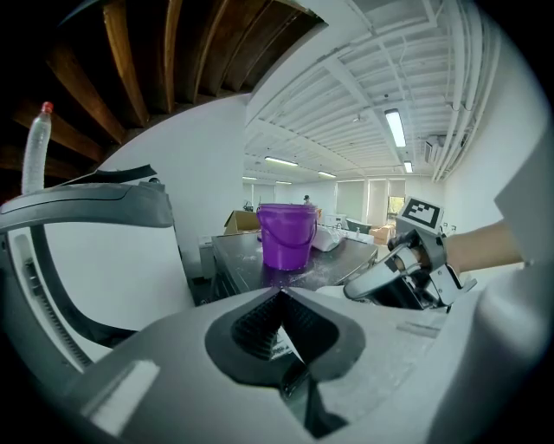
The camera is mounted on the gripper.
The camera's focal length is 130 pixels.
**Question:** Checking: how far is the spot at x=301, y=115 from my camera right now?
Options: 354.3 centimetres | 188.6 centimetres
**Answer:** 188.6 centimetres

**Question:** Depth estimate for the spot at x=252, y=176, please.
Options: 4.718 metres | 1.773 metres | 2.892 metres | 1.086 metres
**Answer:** 4.718 metres

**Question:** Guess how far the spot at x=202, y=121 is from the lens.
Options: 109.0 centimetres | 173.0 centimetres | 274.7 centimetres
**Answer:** 109.0 centimetres

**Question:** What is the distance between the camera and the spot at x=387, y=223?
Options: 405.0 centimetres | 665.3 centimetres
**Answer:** 405.0 centimetres

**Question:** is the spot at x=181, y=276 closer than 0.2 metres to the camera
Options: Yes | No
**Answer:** No

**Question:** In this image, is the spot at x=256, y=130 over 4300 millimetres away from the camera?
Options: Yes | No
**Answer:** No

